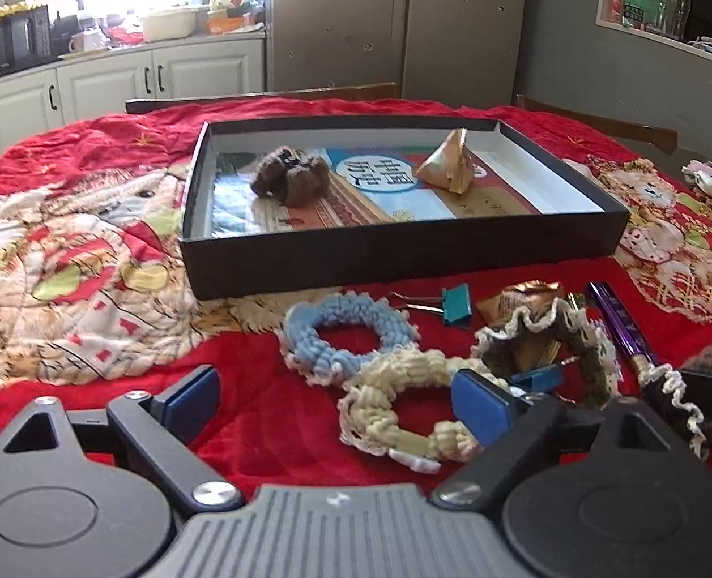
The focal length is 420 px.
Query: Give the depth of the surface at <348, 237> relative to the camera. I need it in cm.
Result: 23.1cm
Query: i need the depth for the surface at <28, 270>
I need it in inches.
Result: 9.3in
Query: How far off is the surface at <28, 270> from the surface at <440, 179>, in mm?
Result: 336mm
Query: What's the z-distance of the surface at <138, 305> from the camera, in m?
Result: 0.222m
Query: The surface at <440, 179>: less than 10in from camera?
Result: no
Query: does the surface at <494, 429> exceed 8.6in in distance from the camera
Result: no
